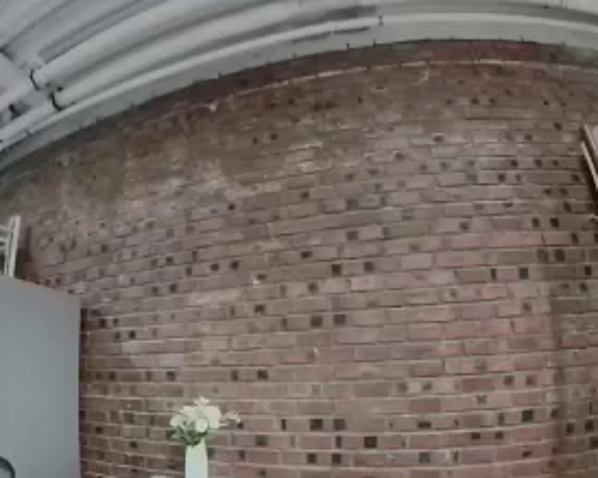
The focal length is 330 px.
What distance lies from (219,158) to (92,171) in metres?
0.70

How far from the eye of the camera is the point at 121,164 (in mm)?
1472

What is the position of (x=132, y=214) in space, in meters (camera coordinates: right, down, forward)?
(-0.727, -0.134, 1.359)

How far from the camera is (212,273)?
1208 millimetres

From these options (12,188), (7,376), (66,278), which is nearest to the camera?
(7,376)

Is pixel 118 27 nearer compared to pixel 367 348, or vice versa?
pixel 367 348

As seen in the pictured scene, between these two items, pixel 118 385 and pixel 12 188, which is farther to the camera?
pixel 12 188

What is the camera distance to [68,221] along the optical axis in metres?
1.41

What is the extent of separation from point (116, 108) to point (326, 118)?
110.2cm

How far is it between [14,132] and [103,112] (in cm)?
51.4

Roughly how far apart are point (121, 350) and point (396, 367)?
104.8 cm

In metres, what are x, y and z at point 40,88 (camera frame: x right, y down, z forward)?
(-1.158, -0.804, 1.269)

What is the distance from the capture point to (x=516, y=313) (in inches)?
41.17

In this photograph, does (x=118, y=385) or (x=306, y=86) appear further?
(x=306, y=86)

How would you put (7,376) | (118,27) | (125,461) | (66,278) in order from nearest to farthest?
(7,376)
(125,461)
(118,27)
(66,278)

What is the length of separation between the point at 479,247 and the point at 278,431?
0.93 m

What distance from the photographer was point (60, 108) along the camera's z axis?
1.40m

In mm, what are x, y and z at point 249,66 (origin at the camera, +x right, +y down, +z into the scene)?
(-202, -832, 1561)

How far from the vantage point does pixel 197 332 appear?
1.13 m

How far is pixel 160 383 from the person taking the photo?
1.08m

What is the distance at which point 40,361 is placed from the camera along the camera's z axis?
0.88 m

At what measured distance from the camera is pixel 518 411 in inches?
36.61

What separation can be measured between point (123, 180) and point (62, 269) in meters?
0.53
